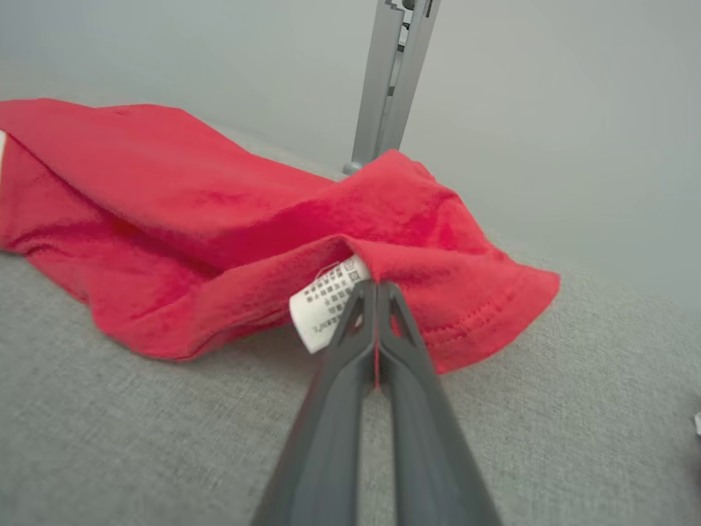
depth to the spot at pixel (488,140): 21 inches
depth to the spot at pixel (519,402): 7 inches
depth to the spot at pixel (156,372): 6 inches
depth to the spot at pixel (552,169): 20 inches
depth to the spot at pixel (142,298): 7 inches
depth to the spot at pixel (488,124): 20 inches
